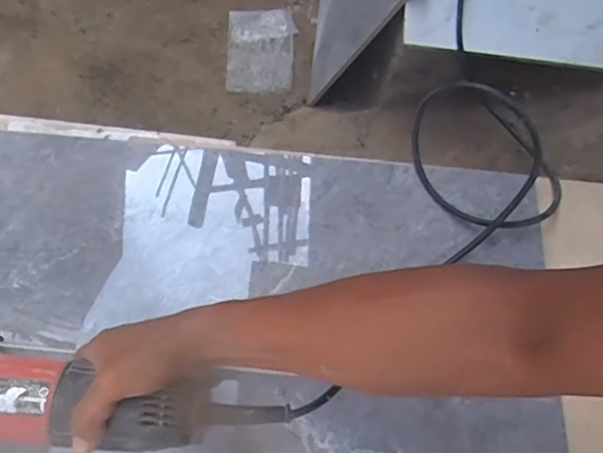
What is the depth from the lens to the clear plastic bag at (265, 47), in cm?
91.3
